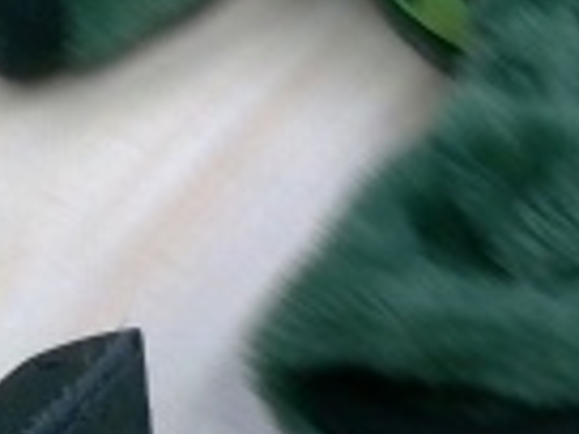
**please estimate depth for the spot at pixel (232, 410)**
140 mm

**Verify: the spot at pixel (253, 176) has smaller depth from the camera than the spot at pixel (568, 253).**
No

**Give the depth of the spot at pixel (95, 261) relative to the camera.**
158 mm

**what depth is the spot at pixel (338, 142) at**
168 mm

